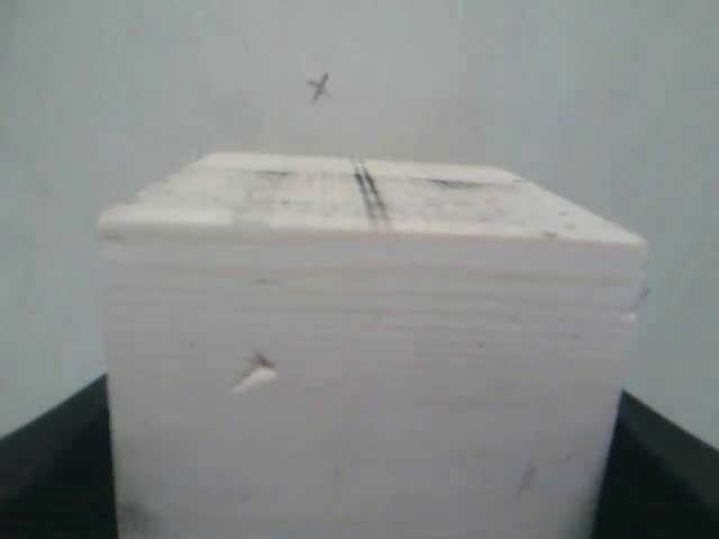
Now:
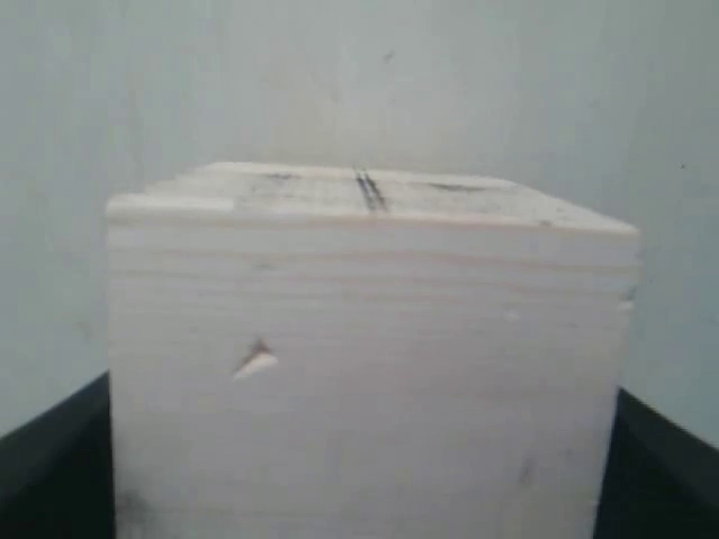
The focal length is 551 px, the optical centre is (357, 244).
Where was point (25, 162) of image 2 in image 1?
out of view
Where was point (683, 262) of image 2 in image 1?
out of view
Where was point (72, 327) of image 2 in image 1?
[216, 112]
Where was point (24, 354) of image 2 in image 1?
[159, 130]
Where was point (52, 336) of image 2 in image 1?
[193, 117]
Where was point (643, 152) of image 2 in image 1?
out of view
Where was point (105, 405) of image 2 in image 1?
on the gripper
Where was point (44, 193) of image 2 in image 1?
out of view
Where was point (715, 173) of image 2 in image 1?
out of view
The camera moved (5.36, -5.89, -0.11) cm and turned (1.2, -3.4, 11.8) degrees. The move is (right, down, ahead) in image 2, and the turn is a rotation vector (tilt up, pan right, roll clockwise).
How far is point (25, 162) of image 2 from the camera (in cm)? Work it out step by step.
Match in image 1: out of view, so can't triangulate
Depth by eye ≈ 17.7 cm
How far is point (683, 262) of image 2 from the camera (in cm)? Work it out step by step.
Match in image 1: out of view, so can't triangulate
Depth by eye ≈ 18.2 cm
